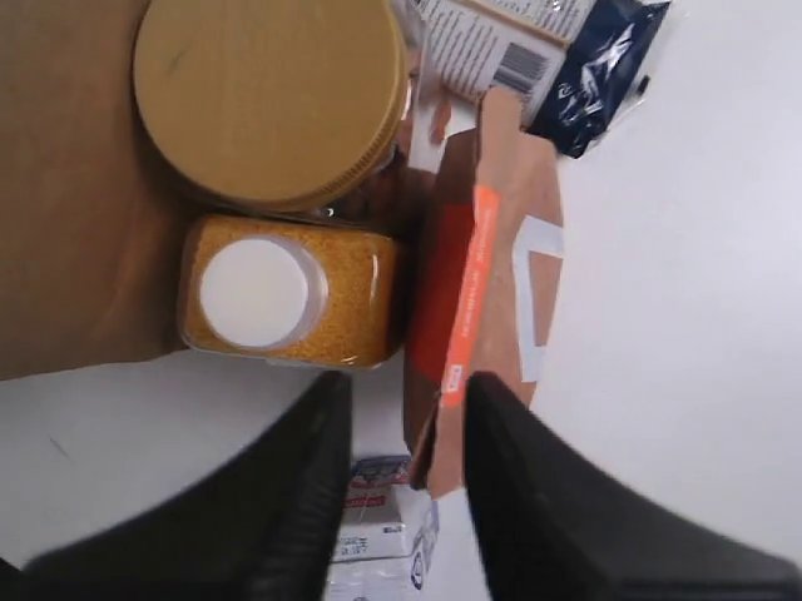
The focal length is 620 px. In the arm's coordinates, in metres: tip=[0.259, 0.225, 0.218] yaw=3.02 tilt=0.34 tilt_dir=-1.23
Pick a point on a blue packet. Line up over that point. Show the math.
Blue packet: pixel (600, 64)
Where the gripper would land: (434, 377)
Gap right in the image ≈ 0.069 m
Gap up in the image ≈ 0.134 m
Image right, in the arm's axes = (cos(yaw), sin(yaw)) = (cos(3.02), sin(3.02)) = (-0.993, 0.121)
Image up, in the arm's axes = (-sin(yaw), cos(yaw)) = (-0.121, -0.993)
Move = gap right * image right + gap up * image up = 0.069 * (-0.993, 0.121) + 0.134 * (-0.121, -0.993) = (-0.085, -0.125) m
Goal = tip + move = (0.259, 0.225) + (-0.085, -0.125) = (0.174, 0.100) m
Length of the move = sqrt((-0.085)^2 + (-0.125)^2) = 0.151 m
Lined up to begin with (within 0.02 m)? 0.151 >= 0.02, so no
